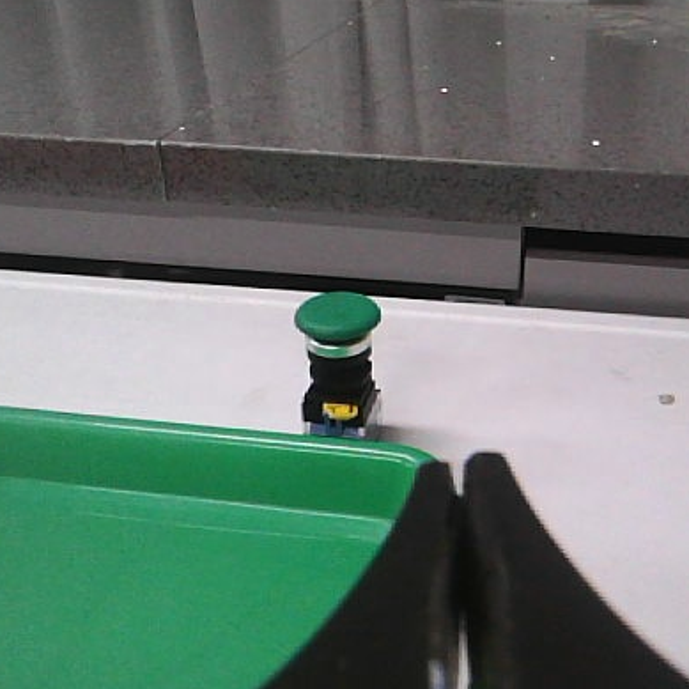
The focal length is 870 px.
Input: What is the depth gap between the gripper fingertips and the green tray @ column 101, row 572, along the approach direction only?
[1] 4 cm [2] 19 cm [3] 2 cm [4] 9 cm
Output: 2
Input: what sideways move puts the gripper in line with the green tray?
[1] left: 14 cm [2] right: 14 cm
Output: 1
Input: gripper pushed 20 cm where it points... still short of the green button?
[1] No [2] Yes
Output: 2
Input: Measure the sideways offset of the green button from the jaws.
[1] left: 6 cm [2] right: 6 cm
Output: 1
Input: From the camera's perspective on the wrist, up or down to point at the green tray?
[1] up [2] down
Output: 2
